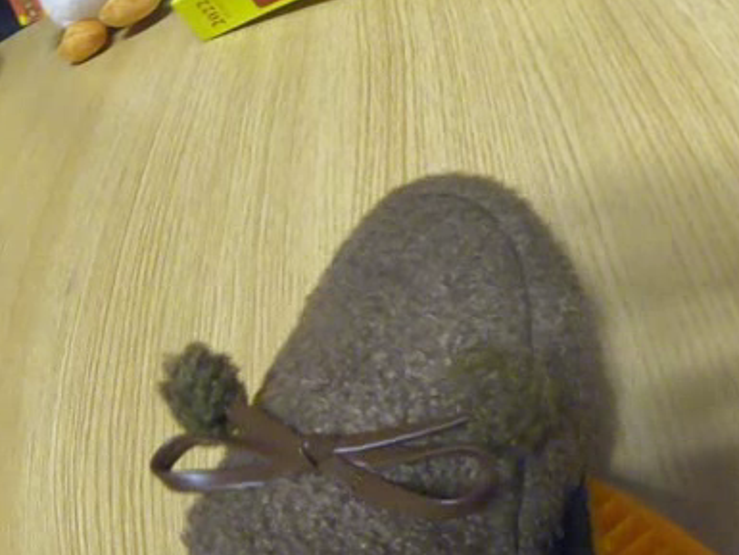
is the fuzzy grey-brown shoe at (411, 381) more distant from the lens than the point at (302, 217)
no
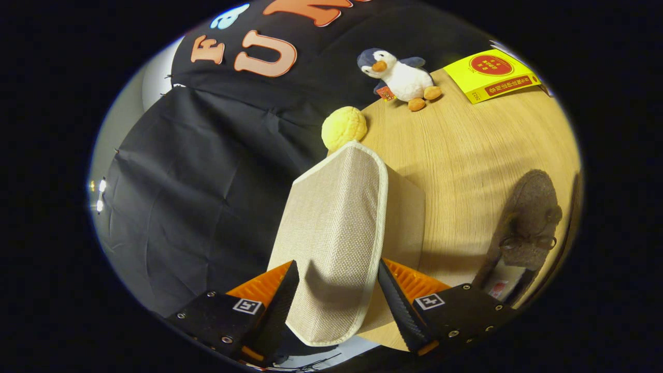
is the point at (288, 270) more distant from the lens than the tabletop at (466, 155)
no
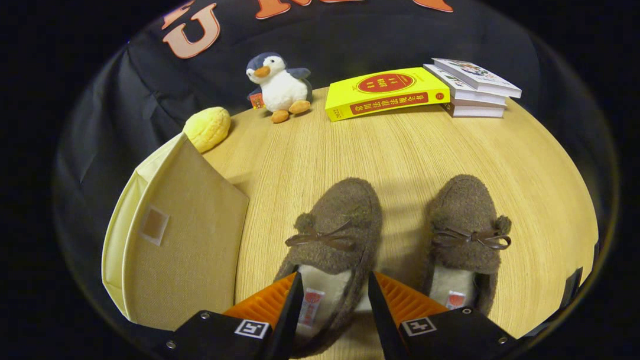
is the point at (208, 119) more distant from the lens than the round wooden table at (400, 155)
yes
